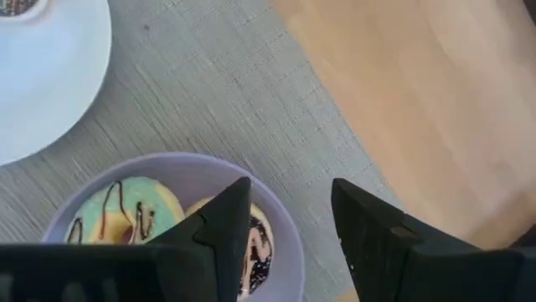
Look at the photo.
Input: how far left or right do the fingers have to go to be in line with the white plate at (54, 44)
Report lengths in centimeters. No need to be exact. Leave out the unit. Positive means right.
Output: -17
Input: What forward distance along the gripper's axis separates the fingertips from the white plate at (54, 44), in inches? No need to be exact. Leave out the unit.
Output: 5
